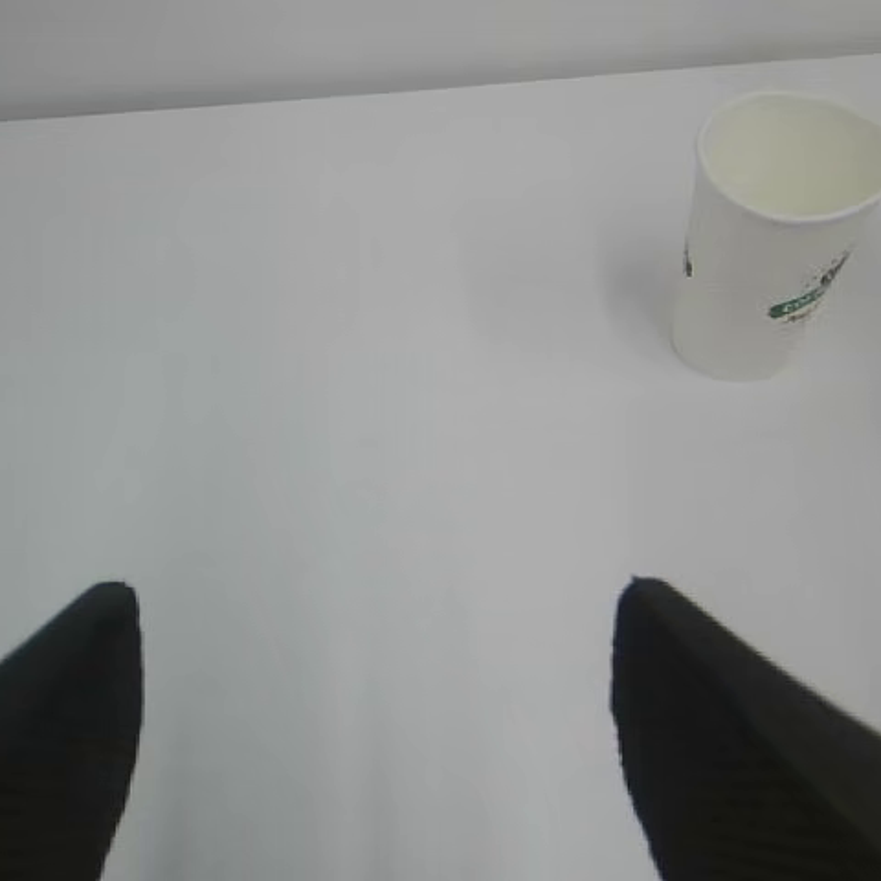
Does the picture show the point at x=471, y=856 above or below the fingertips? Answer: below
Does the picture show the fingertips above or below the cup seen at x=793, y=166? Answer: below
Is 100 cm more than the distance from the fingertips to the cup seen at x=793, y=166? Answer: yes
